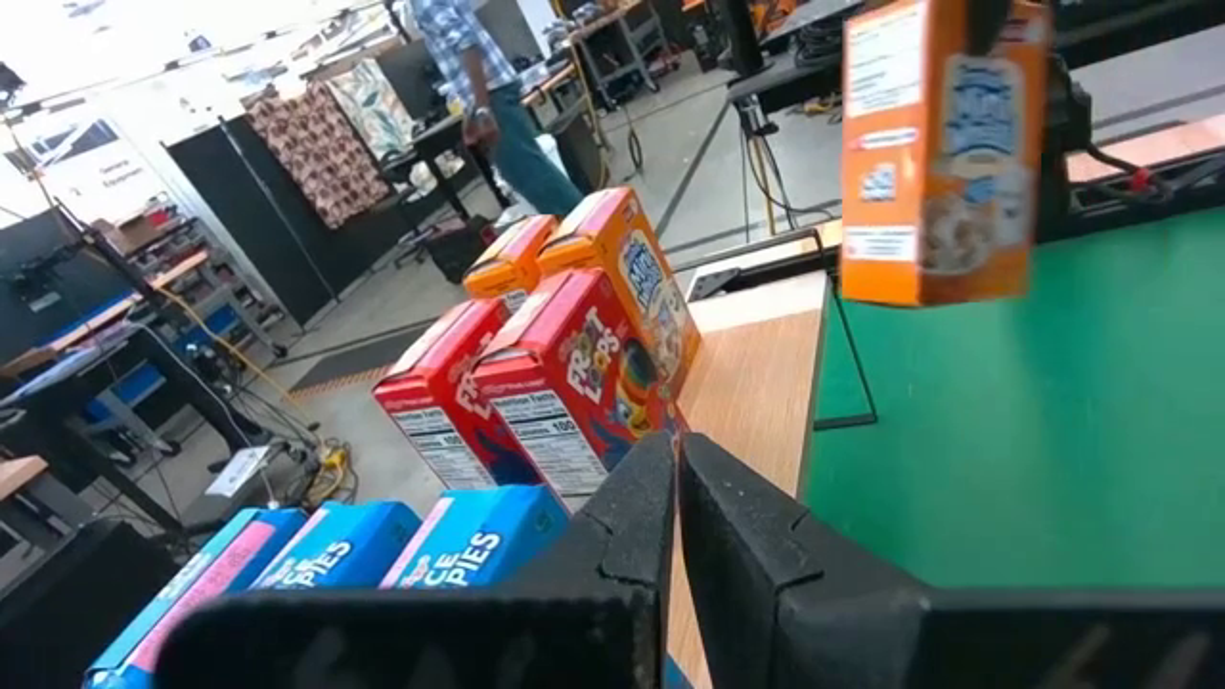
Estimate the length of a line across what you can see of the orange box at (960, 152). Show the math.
Actual span ≈ 8.2 cm
Opposite edges: (844, 150), (1039, 154)
Apparent span = √((1039 - 844)² + (154 - 150)²) = 195 px
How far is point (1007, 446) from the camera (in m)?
0.439
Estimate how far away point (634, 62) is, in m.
5.288
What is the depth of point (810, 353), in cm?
37.5
